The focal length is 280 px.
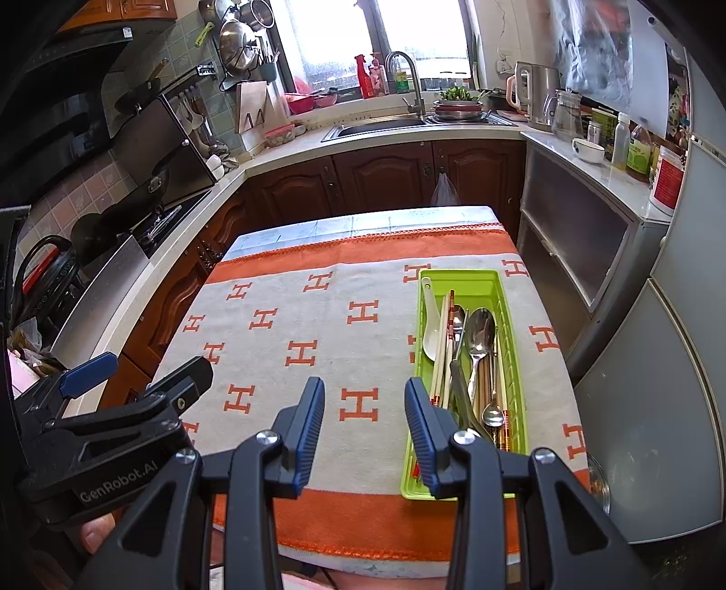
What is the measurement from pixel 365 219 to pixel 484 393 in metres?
0.47

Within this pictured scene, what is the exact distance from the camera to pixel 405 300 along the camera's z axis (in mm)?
421

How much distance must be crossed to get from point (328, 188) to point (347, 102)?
25.24 inches

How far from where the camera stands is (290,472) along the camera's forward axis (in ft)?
0.24

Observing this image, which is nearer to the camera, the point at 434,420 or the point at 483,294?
the point at 434,420

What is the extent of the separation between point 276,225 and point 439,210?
30.00 inches

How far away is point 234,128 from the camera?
90.8 centimetres

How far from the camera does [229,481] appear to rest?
0.198 ft

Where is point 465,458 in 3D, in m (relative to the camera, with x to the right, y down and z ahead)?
(0.031, 0.045, 0.073)

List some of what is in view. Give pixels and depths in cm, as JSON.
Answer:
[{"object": "green tray", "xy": [488, 289], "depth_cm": 38.6}]

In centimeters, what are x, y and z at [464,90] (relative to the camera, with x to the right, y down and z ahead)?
(42.2, -93.4, 82.8)

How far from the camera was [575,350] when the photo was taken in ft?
2.23

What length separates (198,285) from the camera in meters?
0.69

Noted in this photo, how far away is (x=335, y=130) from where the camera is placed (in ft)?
3.55

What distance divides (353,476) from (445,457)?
0.754 ft

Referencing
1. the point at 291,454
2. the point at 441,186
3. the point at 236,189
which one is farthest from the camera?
the point at 441,186

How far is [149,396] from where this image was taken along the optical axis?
0.09 metres

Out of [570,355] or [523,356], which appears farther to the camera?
[570,355]
